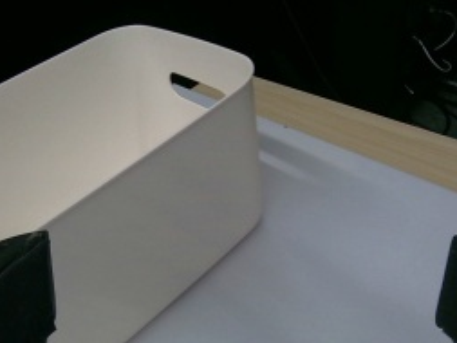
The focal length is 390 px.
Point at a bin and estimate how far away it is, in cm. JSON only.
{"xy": [121, 179], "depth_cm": 21.2}
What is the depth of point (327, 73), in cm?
134.6
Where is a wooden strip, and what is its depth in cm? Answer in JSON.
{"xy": [439, 165], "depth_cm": 39.1}
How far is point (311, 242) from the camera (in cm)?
33.4
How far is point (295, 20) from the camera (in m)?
1.260
